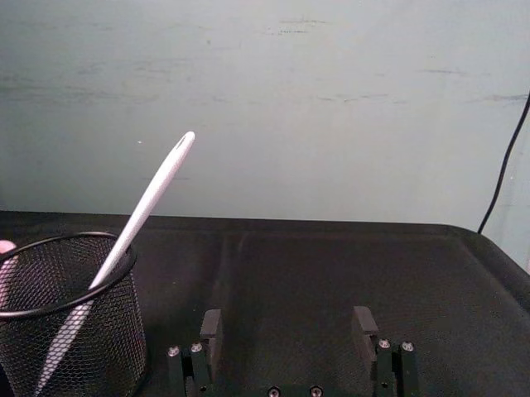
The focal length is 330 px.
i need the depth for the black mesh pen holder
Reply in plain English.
Along the camera's viewing axis, the black mesh pen holder is 0.171 meters out.
